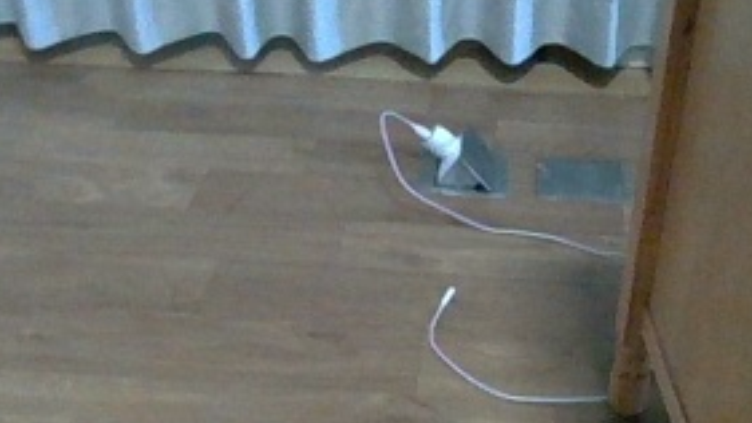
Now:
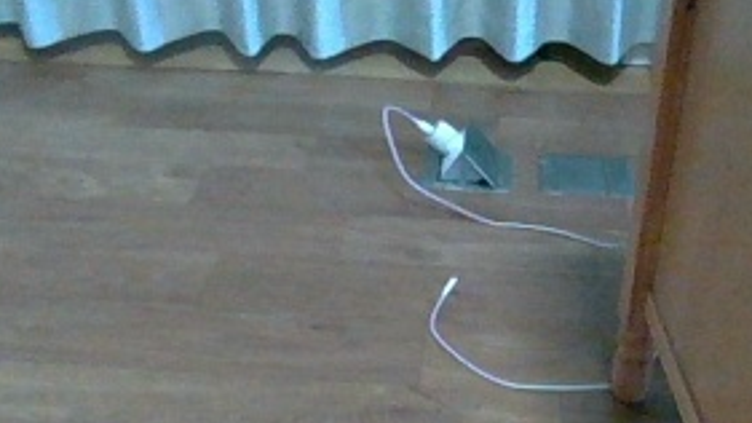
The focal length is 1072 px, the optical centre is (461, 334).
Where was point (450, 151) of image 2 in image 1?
[447, 155]
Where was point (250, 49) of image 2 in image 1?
[247, 51]
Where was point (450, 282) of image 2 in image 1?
[449, 291]
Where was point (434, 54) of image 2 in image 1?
[432, 57]
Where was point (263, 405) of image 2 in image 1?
[262, 415]
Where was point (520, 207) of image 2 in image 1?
[517, 213]
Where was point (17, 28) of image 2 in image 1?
[15, 29]
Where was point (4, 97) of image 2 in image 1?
[3, 100]
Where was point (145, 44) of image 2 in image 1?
[143, 45]
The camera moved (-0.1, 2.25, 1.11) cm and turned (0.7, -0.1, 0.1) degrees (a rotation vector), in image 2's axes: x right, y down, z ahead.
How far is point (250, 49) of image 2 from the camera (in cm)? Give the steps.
In image 1: (247, 51)
Lens distortion: small
With the camera's turn undone = (247, 51) rotated by (-0.7, 0.1, -0.1) degrees = (249, 65)
Shift in y = 65 - 49 = 16 px
Pixels from centre = 65 - 334 = -269 px
Depth = (focal length × move down - pixels from centre × move ahead) / shift = (1072 × 2.25 - (-269) × 1.11) / 16 = (2412 - (-298.59)) / 16 = 2710.59 / 16 = 169.4 cm
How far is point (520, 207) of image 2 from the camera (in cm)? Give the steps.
In image 1: (517, 213)
Lens distortion: small
With the camera's turn undone = (517, 213) rotated by (-0.7, 0.1, -0.1) degrees = (519, 226)
Shift in y = 226 - 207 = 19 px
Pixels from centre = 226 - 334 = -108 px
Depth = (focal length × move down - pixels from centre × move ahead) / shift = (1072 × 2.25 - (-108) × 1.11) / 19 = (2412 - (-119.88)) / 19 = 2531.88 / 19 = 133.3 cm
